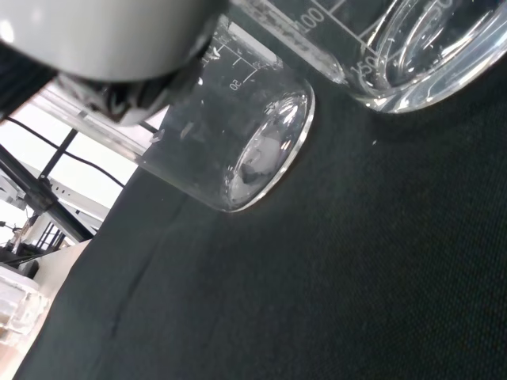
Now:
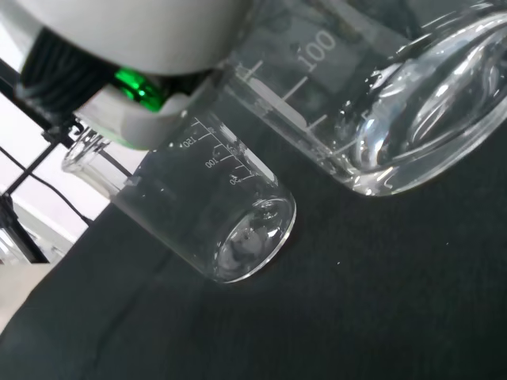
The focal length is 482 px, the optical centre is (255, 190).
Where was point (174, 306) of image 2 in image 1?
[187, 253]
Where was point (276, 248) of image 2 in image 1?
[292, 152]
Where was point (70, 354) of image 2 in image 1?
[95, 326]
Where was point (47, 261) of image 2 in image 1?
[91, 236]
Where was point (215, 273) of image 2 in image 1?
[226, 203]
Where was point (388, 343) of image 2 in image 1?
[460, 236]
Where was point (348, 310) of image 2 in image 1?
[390, 204]
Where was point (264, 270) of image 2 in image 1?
[280, 183]
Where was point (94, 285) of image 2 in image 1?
[120, 249]
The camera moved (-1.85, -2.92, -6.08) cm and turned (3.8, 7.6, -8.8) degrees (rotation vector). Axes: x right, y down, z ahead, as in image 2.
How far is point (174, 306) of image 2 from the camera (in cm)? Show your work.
In image 1: (187, 253)
Lens distortion: small
Corrected for the turn = (187, 253) rotated by (-3.8, -7.6, 8.8) degrees = (107, 271)
Shift in x = 107 - 174 = -67 px
Pixels from centre = 107 - 255 = -148 px
Depth = (focal length * move right - pixels from centre * move ahead) / shift = (482 * (-1.85) - (-148) * (-6.08)) / (-67) = (-891.7 - 899.84) / (-67) = -1791.54 / (-67) = 26.7 cm
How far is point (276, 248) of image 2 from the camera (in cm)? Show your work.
In image 1: (292, 152)
Lens distortion: small
Corrected for the turn = (292, 152) rotated by (-3.8, -7.6, 8.8) degrees = (231, 185)
Shift in y = 185 - 248 = -63 px
Pixels from centre = 185 - 190 = -5 px
Depth = (focal length * move down - pixels from centre * move ahead) / shift = (482 * (-2.92) - (-5) * (-6.08)) / (-63) = (-1407.44 - 30.4) / (-63) = -1437.84 / (-63) = 22.8 cm
